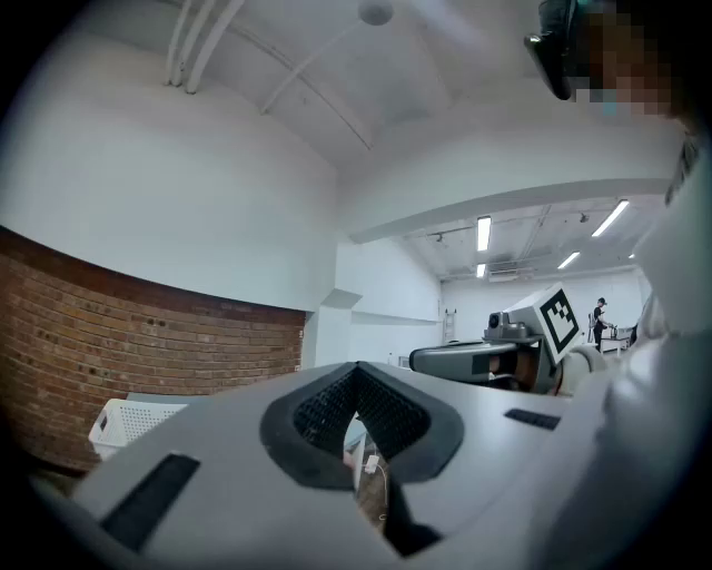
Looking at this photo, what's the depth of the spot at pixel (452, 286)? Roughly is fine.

238 in

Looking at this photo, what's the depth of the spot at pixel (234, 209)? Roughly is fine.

36 in

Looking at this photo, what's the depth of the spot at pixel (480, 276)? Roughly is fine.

183 in

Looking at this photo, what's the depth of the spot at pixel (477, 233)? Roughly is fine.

97 in

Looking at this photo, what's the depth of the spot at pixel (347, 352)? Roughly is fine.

62 in

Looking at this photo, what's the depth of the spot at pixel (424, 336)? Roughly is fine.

170 in

